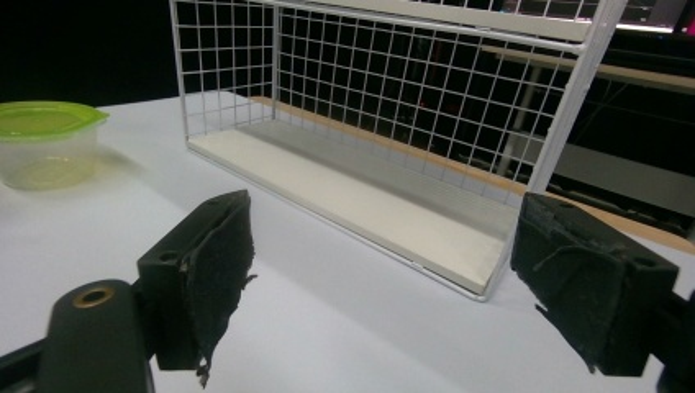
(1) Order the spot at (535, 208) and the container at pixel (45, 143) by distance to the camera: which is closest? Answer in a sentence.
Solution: Of the spot at (535, 208) and the container at pixel (45, 143), the lower depth value goes to the spot at (535, 208).
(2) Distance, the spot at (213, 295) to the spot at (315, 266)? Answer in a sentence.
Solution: The Euclidean distance from the spot at (213, 295) to the spot at (315, 266) measures 22.1 centimeters.
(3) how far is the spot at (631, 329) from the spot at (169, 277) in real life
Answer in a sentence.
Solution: The real-world distance between the spot at (169, 277) and the spot at (631, 329) is approximately 8.2 centimeters.
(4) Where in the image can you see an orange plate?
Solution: I can't see the orange plate here.
